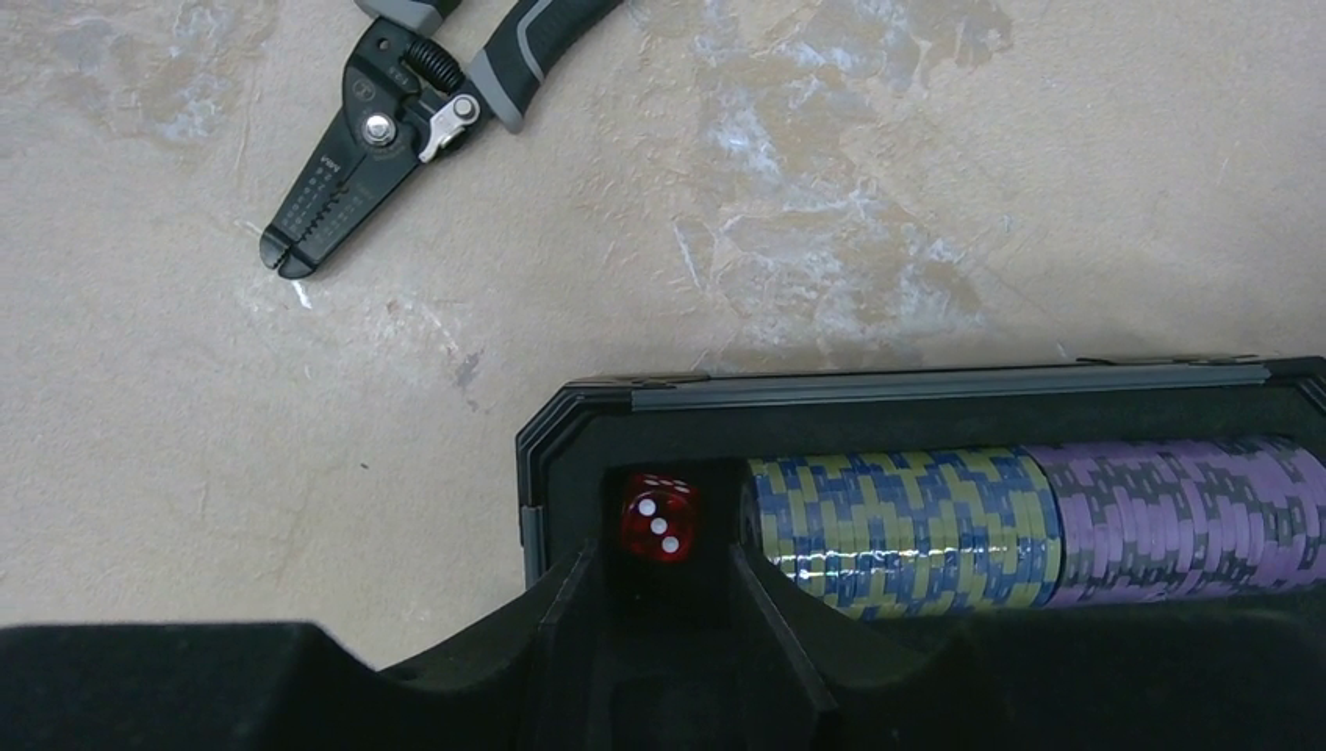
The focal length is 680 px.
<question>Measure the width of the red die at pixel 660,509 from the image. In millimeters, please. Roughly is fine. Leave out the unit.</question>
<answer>18</answer>
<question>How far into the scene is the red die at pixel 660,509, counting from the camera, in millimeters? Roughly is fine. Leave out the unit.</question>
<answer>163</answer>
